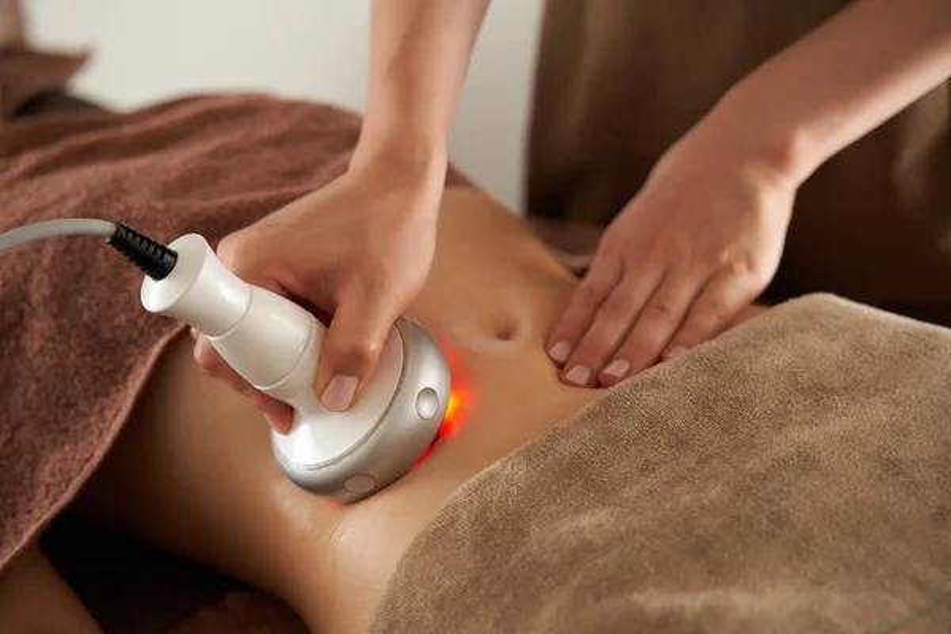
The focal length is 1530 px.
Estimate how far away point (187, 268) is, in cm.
65.4
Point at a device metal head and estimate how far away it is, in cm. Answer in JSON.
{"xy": [373, 423], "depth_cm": 70.6}
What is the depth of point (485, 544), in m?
0.643
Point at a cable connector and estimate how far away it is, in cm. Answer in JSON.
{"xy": [143, 251], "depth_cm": 64.2}
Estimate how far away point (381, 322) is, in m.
0.719
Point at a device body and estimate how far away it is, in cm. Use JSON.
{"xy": [294, 368], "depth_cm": 69.5}
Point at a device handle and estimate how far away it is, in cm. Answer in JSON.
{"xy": [238, 319], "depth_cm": 67.3}
